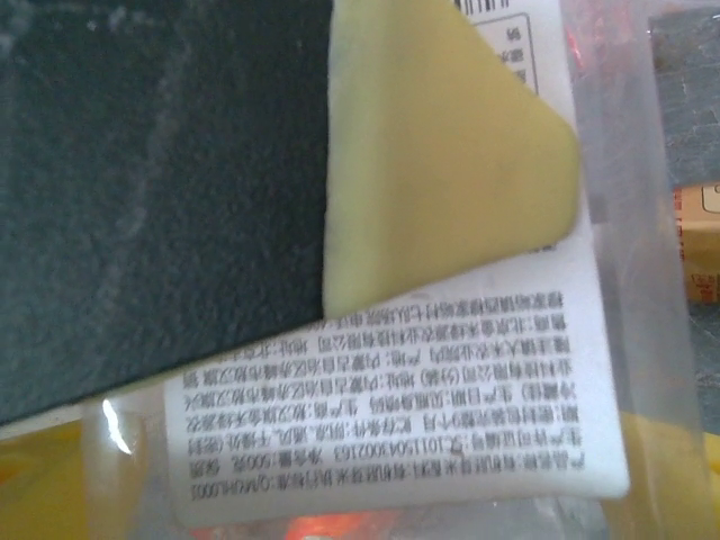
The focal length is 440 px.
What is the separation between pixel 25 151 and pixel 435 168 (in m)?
0.041

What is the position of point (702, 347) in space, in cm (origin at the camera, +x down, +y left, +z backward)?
(4.6, -19.1, -24.7)

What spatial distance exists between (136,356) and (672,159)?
385 millimetres

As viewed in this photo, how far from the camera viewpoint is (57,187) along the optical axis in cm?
4.2

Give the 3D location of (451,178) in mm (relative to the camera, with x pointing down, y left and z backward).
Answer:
(-10, -10, -50)

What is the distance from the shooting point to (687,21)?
38.7 centimetres

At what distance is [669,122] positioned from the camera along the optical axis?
0.340 m

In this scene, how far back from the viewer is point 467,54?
5.4 cm

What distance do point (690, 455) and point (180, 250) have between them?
8.2 centimetres

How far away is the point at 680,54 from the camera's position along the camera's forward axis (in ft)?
1.220

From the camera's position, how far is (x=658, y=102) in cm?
35.5

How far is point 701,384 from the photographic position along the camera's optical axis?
0.238 m

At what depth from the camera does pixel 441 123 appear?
0.168 feet
